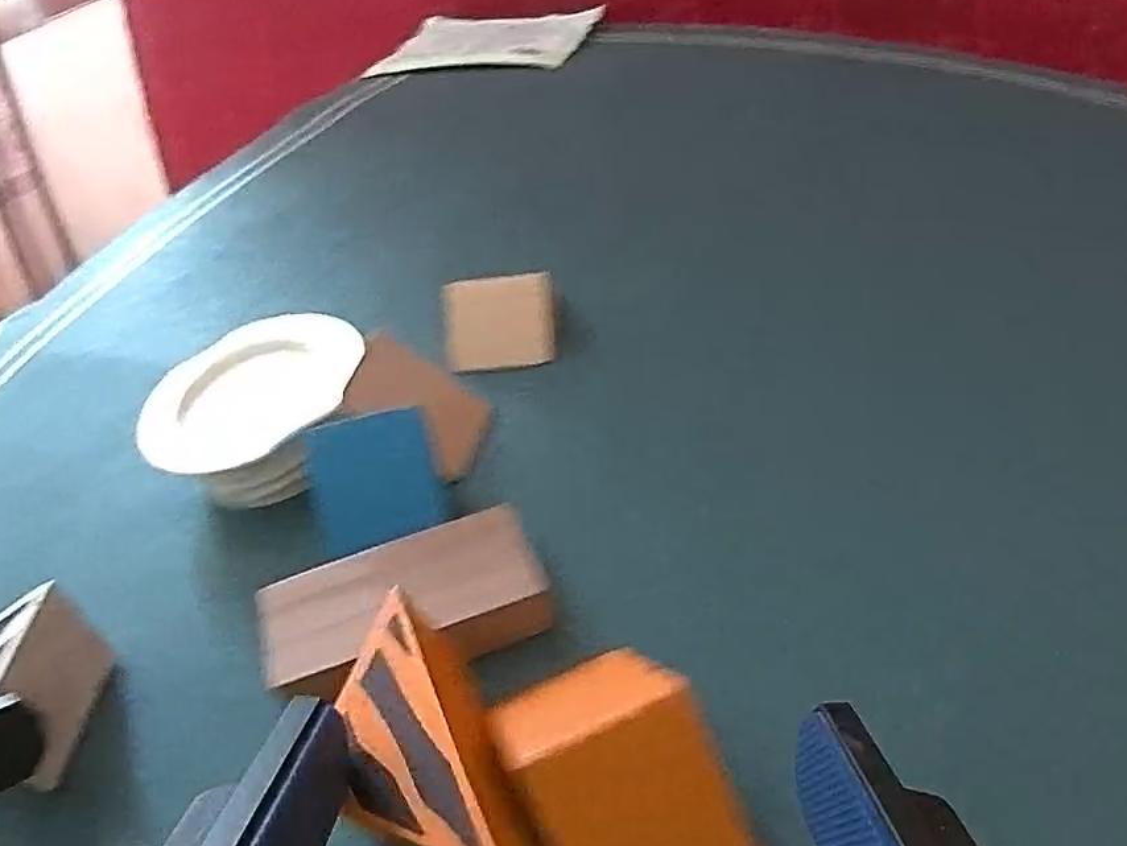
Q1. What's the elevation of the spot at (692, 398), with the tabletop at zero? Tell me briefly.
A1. Its height is 0.0 centimetres.

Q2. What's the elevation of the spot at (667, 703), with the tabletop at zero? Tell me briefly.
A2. Its height is 2.9 centimetres.

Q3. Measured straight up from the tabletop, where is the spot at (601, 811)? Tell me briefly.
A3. Its height is 2.2 centimetres.

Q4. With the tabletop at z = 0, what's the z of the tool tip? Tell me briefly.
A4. I'd estimate 2.4 centimetres.

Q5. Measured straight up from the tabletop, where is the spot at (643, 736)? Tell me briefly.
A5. It's 2.7 centimetres up.

